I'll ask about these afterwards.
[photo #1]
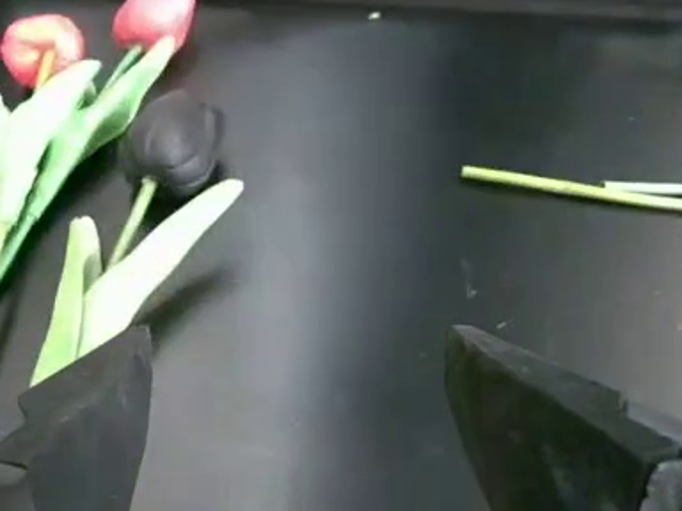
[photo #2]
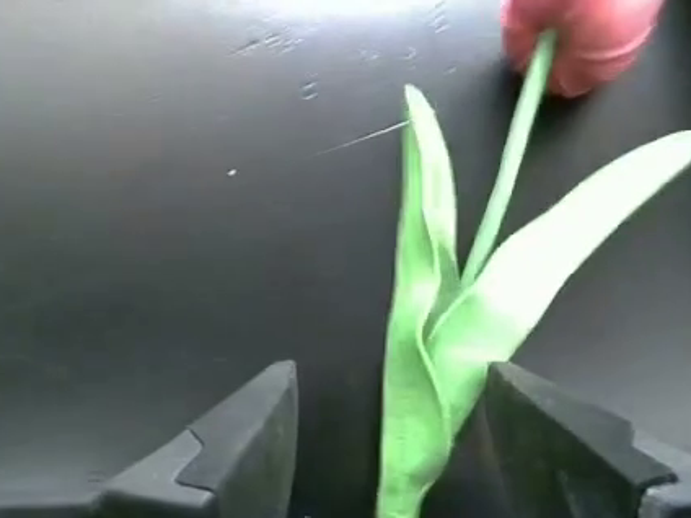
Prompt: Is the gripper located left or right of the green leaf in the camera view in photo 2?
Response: left

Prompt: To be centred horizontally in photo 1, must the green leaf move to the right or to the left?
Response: right

